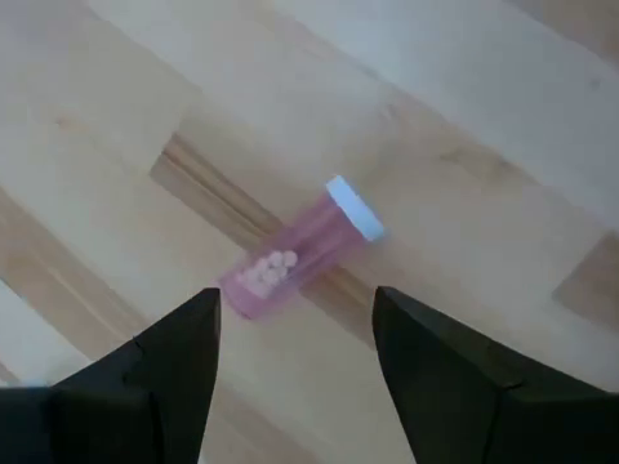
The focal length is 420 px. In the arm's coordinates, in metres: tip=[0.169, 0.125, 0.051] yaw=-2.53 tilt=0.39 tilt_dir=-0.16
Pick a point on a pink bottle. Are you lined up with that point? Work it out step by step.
Pink bottle: at (301, 263)
Going straight down, the gripper lands at: (330, 265)
Gap right in the image ≈ -0.012 m
Gap up in the image ≈ 0.000 m
Image right, in the arm's axes = (cos(yaw), sin(yaw)) = (cos(-2.53), sin(-2.53)) = (-0.819, -0.574)
Image up, in the arm's axes = (-sin(yaw), cos(yaw)) = (0.574, -0.819)
Move = gap right × image right + gap up × image up = -0.012 × (-0.819, -0.574) + 0.000 × (0.574, -0.819) = (0.010, 0.007) m
New position = tip + move = (0.169, 0.125) + (0.010, 0.007) = (0.179, 0.132) m
Distance to move = √(0.010² + 0.007²) = 0.012 m
Lined up (within 0.02 m)? 0.012 < 0.02, so yes
